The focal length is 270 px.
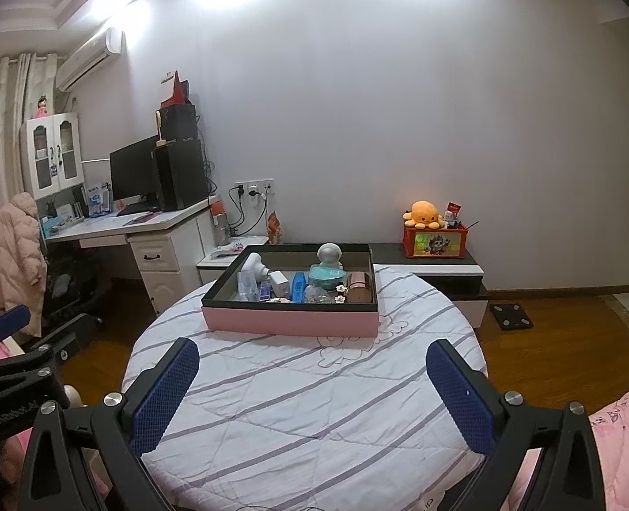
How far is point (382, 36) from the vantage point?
1.09 m

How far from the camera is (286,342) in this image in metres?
0.40

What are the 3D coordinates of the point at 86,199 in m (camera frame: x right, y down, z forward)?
(-2.015, -0.516, 1.757)

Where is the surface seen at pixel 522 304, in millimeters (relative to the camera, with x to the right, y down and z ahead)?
(1453, 331, 1475)

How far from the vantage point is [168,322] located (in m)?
0.45

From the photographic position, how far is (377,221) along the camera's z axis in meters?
1.52

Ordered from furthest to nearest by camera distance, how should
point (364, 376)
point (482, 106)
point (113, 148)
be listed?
point (113, 148), point (482, 106), point (364, 376)

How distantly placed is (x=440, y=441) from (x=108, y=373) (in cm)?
169.5

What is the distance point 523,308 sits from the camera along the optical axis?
143.3 cm

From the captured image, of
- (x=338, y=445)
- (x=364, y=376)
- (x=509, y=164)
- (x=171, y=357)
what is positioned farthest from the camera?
(x=509, y=164)

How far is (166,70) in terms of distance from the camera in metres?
1.30

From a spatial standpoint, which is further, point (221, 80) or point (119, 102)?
point (119, 102)

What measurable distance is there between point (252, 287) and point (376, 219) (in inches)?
47.28

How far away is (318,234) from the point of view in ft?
5.28

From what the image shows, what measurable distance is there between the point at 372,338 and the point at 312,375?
0.11 metres

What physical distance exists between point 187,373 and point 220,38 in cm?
183.1

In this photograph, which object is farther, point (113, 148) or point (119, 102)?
point (113, 148)

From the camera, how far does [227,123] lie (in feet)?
4.65

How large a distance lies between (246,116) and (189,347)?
1574 millimetres

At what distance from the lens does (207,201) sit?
1.50 meters

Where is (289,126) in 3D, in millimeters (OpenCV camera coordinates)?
(-133, -715, 1384)

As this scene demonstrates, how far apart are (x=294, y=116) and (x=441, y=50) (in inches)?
36.61
